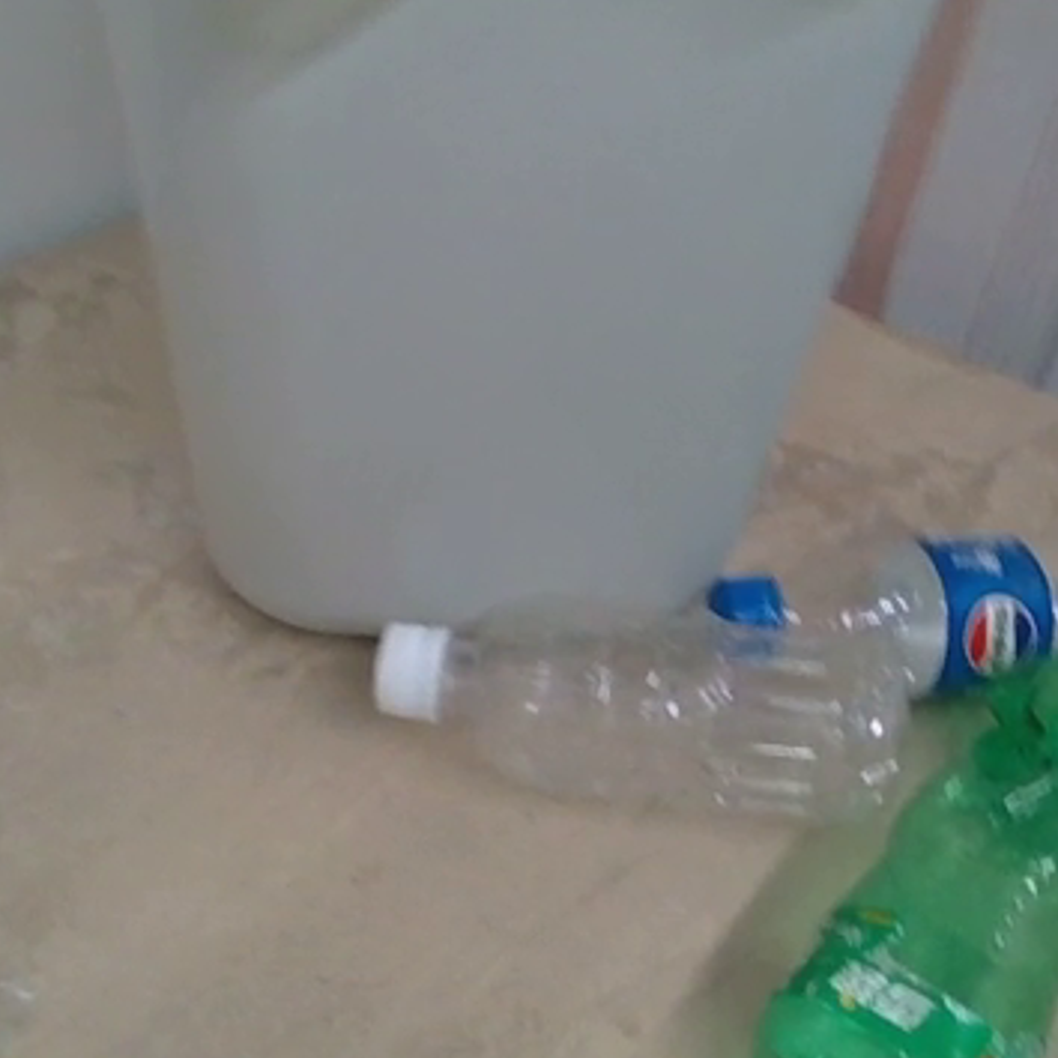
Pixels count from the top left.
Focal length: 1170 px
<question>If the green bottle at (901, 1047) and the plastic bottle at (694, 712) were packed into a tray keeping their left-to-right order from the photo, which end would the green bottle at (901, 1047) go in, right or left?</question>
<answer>Right</answer>
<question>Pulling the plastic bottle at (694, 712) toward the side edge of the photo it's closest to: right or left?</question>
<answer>Right</answer>
